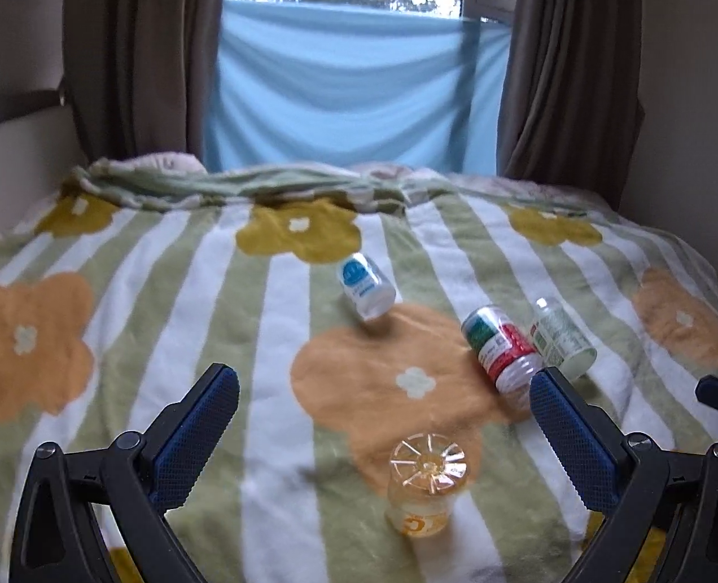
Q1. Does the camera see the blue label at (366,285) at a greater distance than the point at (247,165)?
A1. no

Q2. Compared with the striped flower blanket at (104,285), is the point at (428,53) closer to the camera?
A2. no

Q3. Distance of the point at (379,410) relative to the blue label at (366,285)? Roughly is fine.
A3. 17 centimetres

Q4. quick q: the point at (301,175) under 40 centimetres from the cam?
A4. no

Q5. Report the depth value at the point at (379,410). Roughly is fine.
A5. 35 centimetres

